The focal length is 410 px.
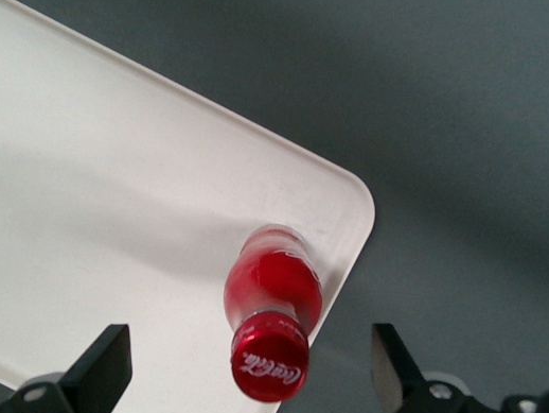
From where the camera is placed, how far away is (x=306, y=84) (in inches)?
12.57

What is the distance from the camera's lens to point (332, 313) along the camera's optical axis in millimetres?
332

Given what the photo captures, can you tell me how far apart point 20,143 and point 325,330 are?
283mm

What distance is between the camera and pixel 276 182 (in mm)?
322

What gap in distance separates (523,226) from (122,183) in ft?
1.063

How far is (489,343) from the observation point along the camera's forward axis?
13.30 inches

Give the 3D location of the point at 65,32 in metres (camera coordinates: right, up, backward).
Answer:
(-0.163, 0.135, -0.310)

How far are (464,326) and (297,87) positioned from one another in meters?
0.236

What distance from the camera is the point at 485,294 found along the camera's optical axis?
0.335 meters

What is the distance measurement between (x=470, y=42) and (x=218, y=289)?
0.922 feet

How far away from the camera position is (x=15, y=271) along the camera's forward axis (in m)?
0.320

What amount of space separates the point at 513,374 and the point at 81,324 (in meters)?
0.354

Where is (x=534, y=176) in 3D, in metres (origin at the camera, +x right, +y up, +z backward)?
(0.212, 0.024, -0.330)

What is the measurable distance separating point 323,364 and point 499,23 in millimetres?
309

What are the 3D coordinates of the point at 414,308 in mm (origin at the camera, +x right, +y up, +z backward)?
(114, -82, -334)

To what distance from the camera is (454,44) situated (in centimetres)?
32.1

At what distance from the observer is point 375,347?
0.133m

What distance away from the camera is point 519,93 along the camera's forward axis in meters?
0.325
